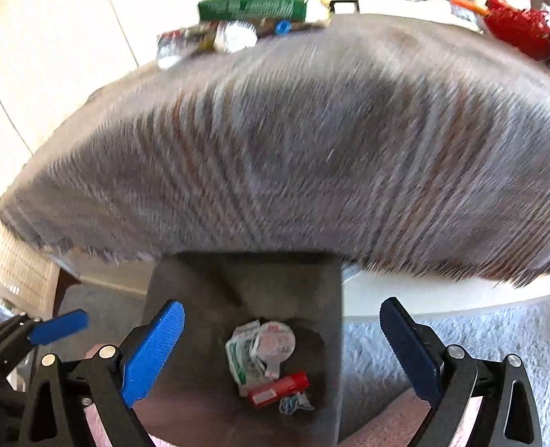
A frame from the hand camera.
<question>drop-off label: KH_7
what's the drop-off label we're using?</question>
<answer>The drop-off label is KH_7.</answer>
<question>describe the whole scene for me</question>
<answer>A grey striped cloth hangs over a raised surface with some assorted items on top. Below its edge is a dark bin holding a few small pieces of what looks like trash, including something red. Two black gripper fingers with blue pads reach in from the bottom of the view.</answer>
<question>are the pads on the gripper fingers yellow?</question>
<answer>No, they're blue.</answer>
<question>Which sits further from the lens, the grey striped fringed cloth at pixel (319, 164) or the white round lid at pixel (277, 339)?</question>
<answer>white round lid</answer>
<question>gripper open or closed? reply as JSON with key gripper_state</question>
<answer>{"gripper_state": "open"}</answer>
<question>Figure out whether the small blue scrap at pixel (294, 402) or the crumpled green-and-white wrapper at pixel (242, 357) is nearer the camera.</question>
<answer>small blue scrap</answer>
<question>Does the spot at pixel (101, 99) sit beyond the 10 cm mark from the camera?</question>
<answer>yes</answer>
